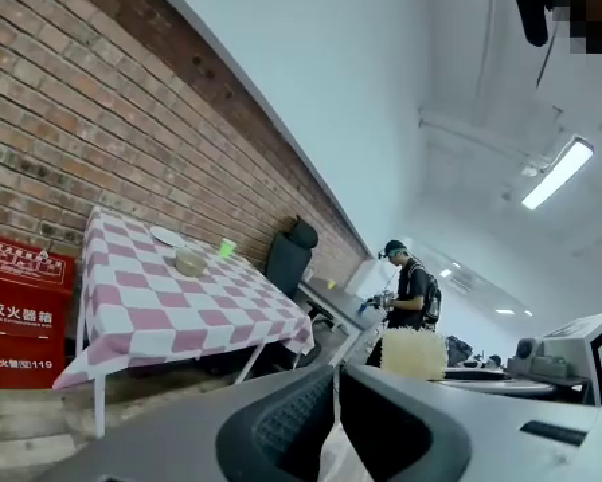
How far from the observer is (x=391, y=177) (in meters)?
2.098

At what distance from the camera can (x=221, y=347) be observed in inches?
20.85

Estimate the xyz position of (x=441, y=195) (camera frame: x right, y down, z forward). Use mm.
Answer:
(2448, -888, 3088)

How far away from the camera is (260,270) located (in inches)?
60.60

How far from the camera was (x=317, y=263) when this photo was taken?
7.200ft

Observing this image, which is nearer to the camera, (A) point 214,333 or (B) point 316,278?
(A) point 214,333

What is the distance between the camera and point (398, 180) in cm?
229.5

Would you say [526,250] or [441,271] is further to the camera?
[441,271]

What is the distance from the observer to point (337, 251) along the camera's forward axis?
2.402 metres

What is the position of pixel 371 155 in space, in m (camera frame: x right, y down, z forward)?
(0.558, -0.724, 1.571)

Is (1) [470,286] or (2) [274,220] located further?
(1) [470,286]

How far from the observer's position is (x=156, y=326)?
0.368m

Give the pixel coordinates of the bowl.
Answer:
[190, 261]

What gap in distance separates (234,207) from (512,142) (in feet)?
7.986

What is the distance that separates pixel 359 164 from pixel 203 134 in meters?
1.124

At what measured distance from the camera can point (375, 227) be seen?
2514 millimetres

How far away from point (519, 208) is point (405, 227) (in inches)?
76.08

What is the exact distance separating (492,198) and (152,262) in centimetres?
377.8
